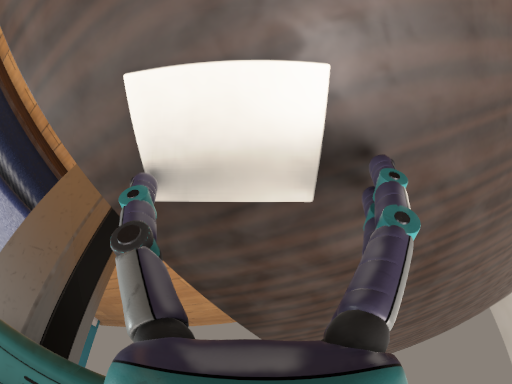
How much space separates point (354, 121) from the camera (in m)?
0.111

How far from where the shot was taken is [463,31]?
72 millimetres

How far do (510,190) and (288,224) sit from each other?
230 mm

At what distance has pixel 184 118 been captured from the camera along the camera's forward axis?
10.9 cm

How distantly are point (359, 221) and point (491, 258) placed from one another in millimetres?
272

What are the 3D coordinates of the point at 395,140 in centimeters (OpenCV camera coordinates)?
(7.9, -2.9, 11.6)

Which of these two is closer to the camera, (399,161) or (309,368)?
(309,368)

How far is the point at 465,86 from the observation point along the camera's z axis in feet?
0.298

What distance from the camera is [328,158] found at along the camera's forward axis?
0.125 metres

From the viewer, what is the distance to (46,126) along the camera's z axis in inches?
33.43

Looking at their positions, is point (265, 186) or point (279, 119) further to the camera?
point (265, 186)

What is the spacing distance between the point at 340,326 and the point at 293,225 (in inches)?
4.38

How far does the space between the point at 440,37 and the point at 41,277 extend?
43.3cm

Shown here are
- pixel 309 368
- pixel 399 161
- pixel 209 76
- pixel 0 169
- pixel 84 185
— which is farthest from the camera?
pixel 0 169

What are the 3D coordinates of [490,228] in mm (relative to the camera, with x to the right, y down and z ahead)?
(256, 40, 164)

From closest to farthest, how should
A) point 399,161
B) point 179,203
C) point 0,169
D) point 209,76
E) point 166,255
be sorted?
point 209,76 → point 399,161 → point 179,203 → point 166,255 → point 0,169

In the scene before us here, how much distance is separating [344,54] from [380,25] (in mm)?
25

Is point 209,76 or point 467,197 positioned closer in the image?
point 209,76

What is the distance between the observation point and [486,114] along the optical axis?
0.098m

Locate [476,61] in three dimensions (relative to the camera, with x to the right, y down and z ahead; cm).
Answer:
(13.0, -7.7, 8.0)

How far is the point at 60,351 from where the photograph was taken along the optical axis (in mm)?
219

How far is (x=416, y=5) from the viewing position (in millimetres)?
70

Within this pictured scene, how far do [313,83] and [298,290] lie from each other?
7.06 inches
